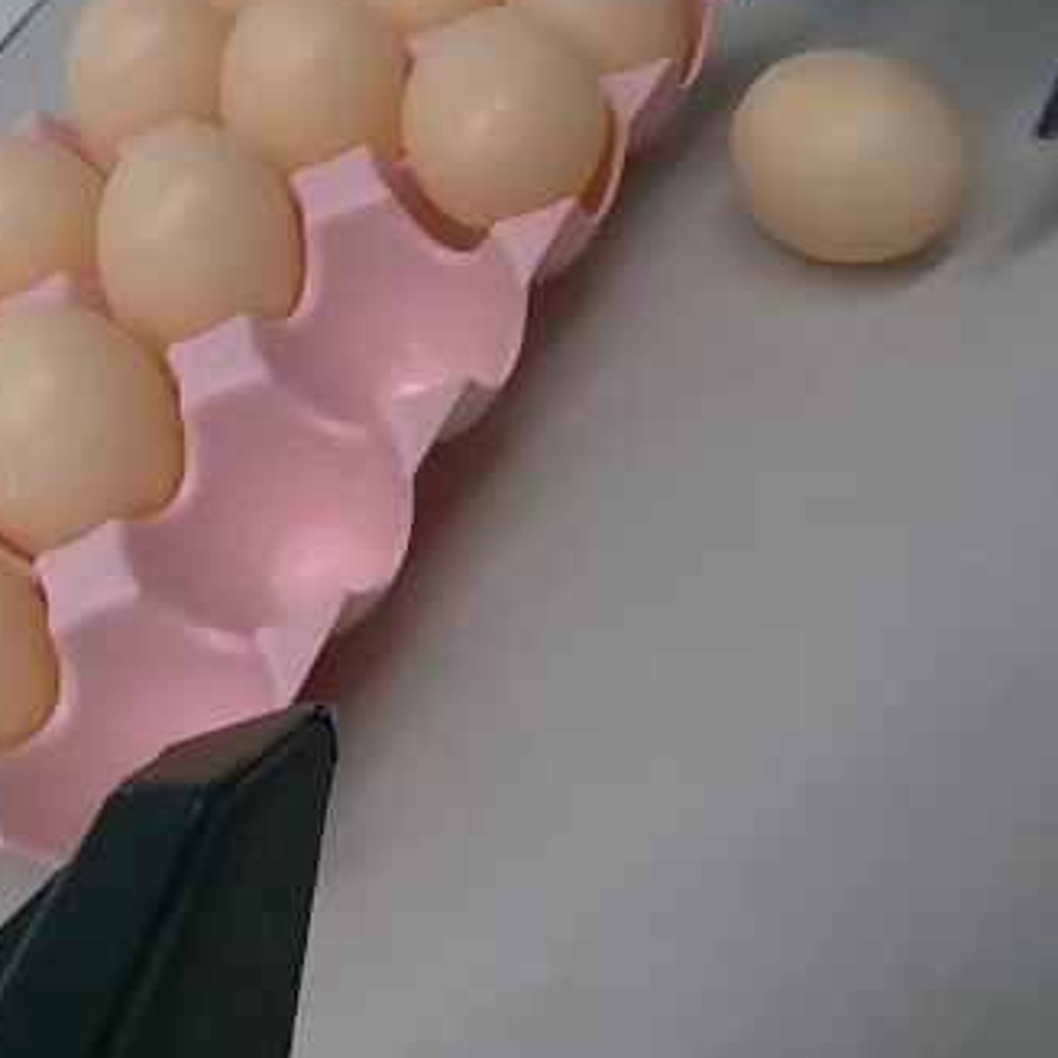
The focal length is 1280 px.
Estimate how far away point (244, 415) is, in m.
0.223
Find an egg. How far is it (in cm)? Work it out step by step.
Location: (846, 147)
Opposite edges: (732, 158), (972, 158)
Size in pixels = 972 − 732 = 240 px
Actual size ≈ 4.5 cm
Depth = focal length × actual size ÷ size in pixels = 1280 × 4.5 ÷ 240 = 24.0 cm
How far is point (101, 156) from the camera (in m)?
0.267
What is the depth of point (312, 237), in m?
0.237
